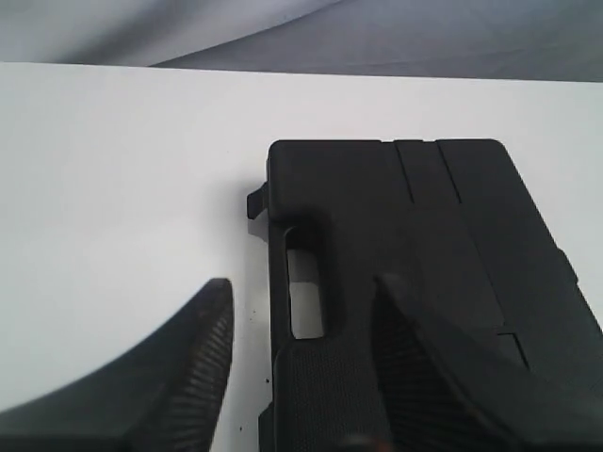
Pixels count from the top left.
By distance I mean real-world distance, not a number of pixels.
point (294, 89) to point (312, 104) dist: 33 mm
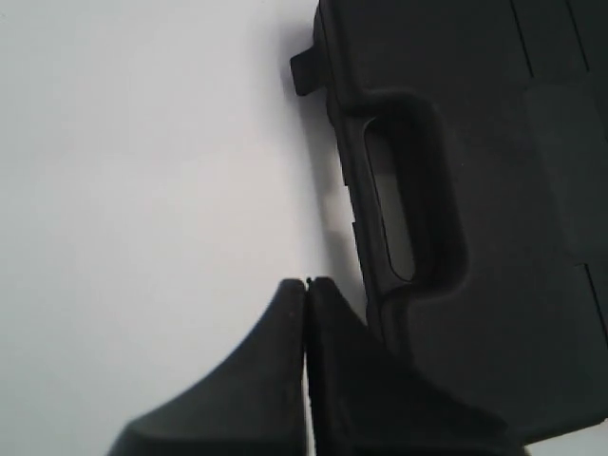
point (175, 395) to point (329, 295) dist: 194 mm
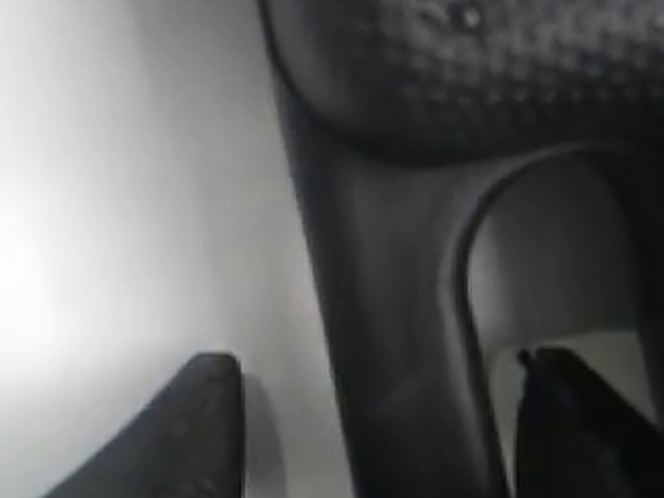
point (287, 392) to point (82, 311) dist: 27 mm
